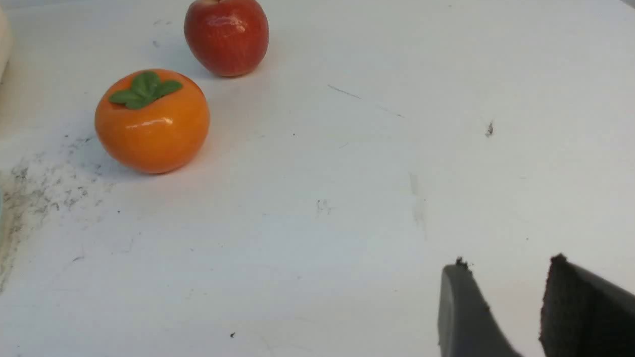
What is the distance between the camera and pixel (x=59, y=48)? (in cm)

58.0 centimetres

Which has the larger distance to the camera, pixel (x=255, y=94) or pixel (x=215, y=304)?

pixel (x=255, y=94)

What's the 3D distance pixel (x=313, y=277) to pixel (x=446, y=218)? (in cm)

9.7 centimetres

